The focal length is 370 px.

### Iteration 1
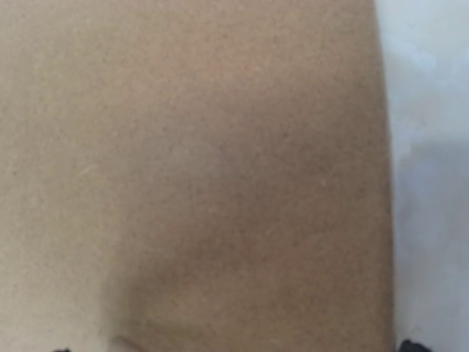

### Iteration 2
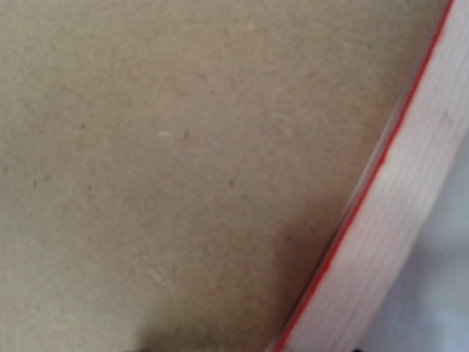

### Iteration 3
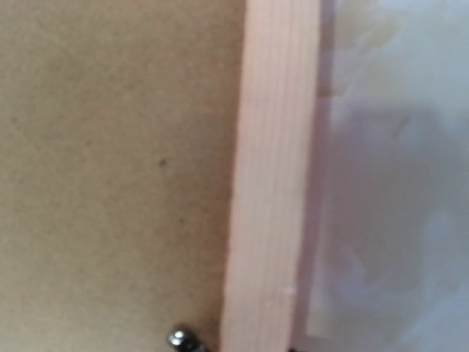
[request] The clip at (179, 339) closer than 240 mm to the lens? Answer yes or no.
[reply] Yes
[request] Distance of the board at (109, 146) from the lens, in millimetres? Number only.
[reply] 94
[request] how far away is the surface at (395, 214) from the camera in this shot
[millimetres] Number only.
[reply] 95
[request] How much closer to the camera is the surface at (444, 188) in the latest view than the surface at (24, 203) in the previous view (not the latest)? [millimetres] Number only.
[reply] 20
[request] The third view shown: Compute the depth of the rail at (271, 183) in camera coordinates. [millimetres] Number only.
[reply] 89
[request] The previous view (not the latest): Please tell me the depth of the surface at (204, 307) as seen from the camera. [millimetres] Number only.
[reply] 103
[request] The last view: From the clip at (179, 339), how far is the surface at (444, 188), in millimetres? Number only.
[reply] 83
